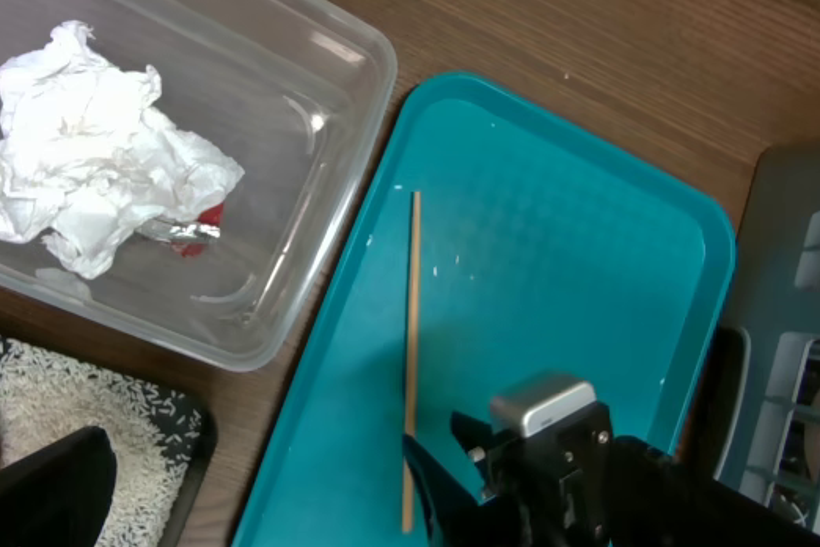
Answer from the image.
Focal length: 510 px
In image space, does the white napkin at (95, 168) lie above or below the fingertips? above
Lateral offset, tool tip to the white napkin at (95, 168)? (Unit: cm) left by 14.2
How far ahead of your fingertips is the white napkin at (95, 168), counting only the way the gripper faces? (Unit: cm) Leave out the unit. 19.8
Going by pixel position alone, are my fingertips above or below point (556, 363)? below
